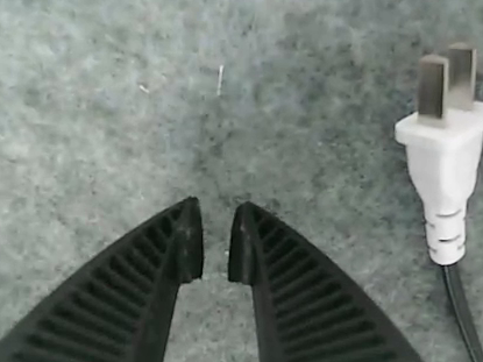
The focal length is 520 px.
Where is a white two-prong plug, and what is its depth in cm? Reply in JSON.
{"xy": [441, 135], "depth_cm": 11.5}
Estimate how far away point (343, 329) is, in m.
0.088
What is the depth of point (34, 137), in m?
0.126
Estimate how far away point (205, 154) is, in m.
0.129
